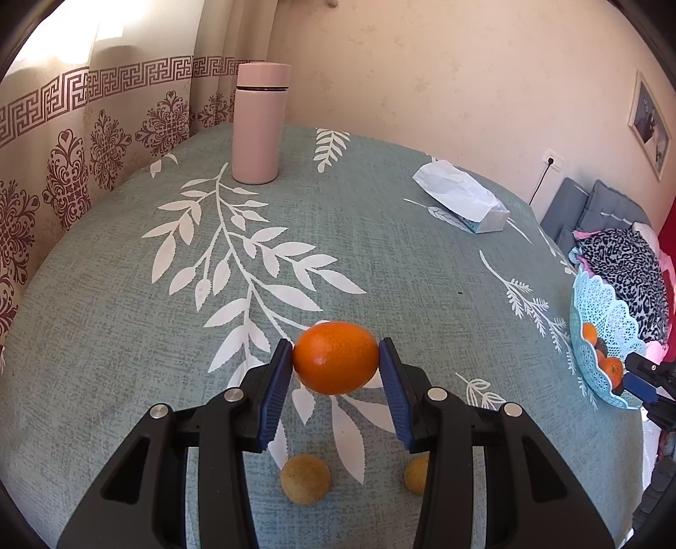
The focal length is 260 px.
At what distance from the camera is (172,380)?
12.9cm

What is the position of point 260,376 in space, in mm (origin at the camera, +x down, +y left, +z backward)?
(35, 26, -85)

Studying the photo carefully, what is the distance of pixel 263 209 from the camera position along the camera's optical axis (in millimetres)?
266

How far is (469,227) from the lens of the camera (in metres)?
0.351

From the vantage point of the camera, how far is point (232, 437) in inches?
2.20

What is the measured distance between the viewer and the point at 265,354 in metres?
0.161

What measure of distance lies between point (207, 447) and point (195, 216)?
236mm

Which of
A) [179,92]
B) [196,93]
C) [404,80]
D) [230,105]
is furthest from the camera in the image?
[404,80]

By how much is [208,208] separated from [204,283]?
0.103 meters

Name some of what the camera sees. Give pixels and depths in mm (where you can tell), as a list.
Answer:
- tissue pack (460, 196): 323 mm
- teal leaf-print tablecloth (380, 253): 258 mm
- pink flask (260, 126): 261 mm
- basket (600, 304)

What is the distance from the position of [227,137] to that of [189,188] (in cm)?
20.1

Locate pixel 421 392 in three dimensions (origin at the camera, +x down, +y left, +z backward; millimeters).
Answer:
(38, -29, -77)

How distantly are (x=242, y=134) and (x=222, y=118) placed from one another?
36.8 cm

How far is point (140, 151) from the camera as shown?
1.104 ft

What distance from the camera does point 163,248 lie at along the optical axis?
7.59 inches

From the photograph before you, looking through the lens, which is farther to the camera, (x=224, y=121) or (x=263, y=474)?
(x=224, y=121)

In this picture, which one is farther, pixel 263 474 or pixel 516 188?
pixel 516 188

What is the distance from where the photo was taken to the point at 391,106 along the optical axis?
93.5cm
